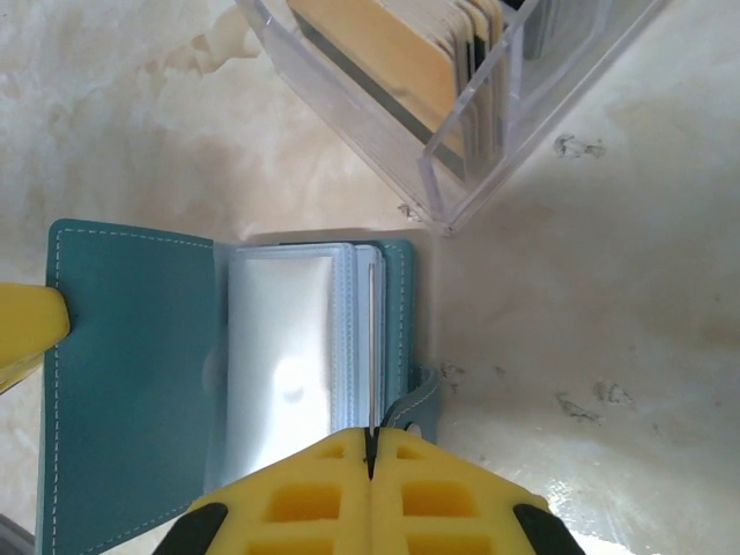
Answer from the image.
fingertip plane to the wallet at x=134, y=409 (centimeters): 4.9
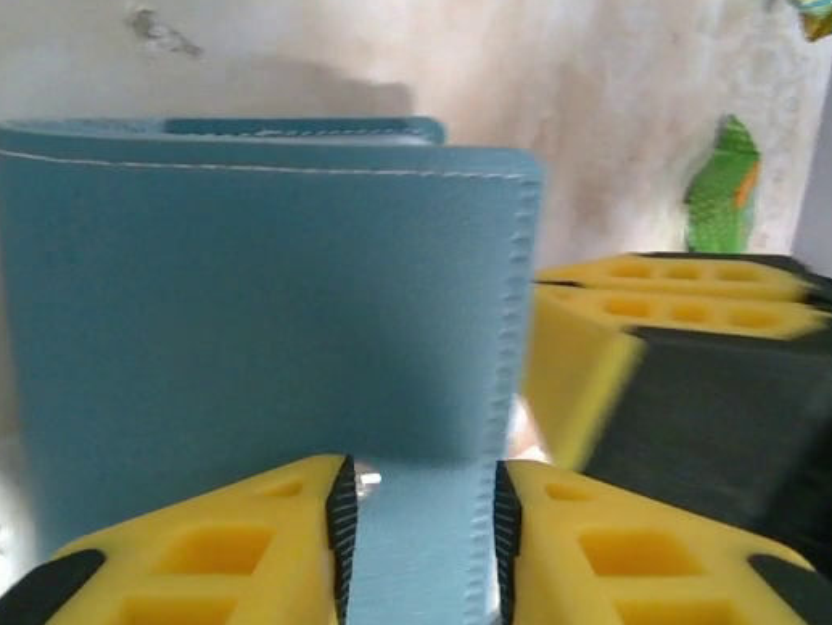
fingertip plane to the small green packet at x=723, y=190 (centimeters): 19.3
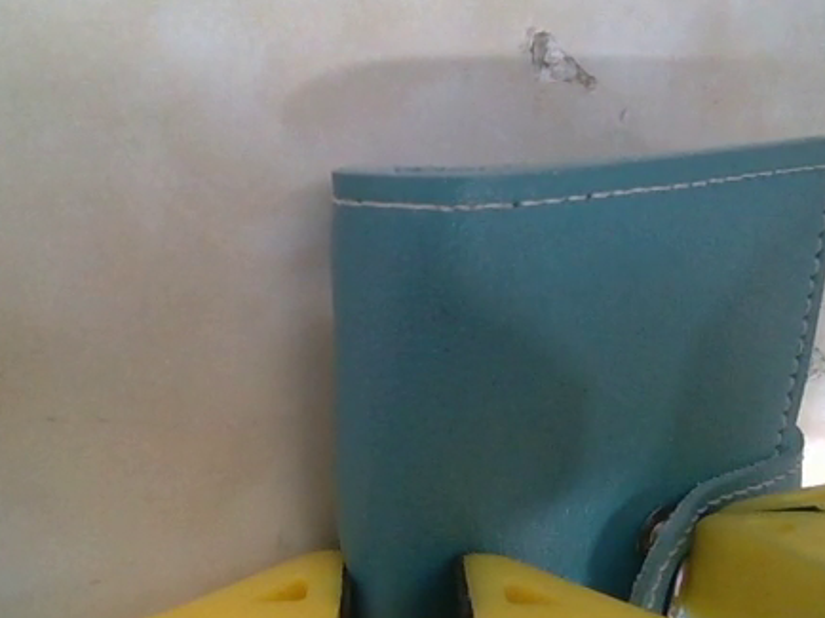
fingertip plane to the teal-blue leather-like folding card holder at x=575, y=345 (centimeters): 0.5
